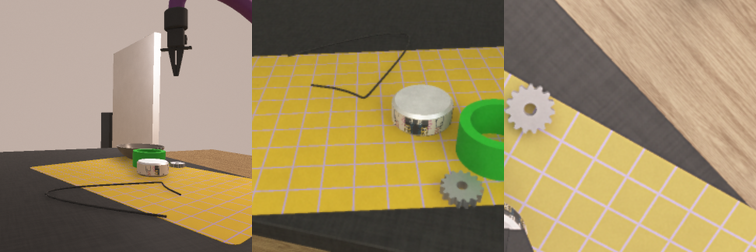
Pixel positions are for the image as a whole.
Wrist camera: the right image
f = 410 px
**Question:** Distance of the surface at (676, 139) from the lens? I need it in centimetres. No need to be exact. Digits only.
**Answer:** 43

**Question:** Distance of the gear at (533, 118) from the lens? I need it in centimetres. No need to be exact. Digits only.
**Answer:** 38

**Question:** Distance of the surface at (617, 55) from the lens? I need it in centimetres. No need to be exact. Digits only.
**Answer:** 103

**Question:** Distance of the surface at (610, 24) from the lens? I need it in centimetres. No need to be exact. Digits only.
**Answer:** 101

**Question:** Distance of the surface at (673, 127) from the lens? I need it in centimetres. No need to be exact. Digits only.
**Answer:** 43

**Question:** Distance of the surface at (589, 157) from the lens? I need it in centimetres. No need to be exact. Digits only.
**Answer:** 42

